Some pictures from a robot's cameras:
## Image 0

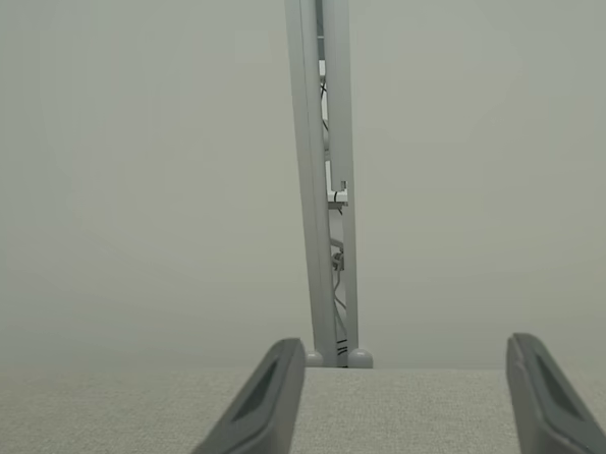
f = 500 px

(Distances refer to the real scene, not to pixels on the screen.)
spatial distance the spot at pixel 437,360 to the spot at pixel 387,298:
5.1 in
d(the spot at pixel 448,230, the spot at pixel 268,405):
25.4 in
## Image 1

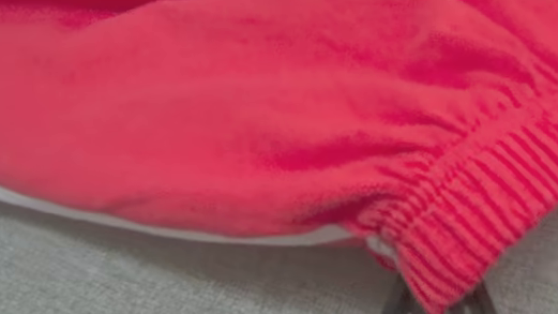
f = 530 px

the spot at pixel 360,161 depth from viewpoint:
4.4 in
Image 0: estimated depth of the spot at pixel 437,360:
29.2 in
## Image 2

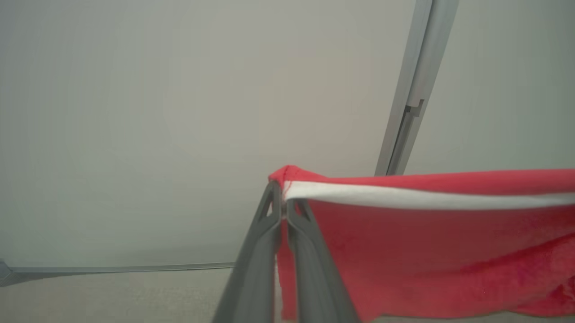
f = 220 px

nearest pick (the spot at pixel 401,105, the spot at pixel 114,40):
the spot at pixel 114,40
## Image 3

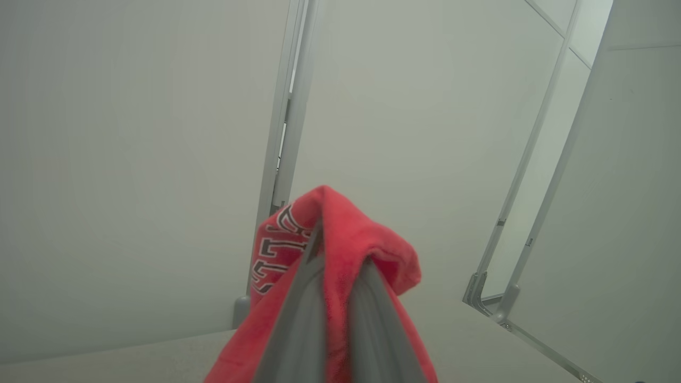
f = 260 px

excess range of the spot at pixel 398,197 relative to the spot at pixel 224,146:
11.5 in
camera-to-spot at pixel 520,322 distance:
42.8 in
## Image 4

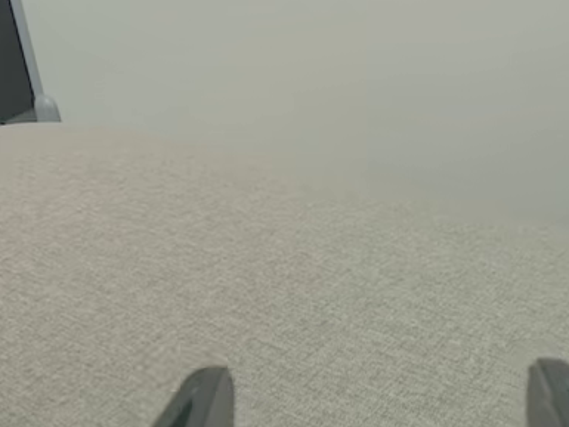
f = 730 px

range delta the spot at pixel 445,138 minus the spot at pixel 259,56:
-4.2 in
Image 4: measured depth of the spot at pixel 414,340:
9.4 in
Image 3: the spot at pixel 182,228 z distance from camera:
21.3 in
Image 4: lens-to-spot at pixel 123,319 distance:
10.5 in
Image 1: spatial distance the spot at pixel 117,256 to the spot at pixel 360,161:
2.7 in
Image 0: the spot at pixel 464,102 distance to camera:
25.7 in
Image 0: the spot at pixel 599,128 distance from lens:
24.5 in
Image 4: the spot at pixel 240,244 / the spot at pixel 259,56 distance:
19.7 in
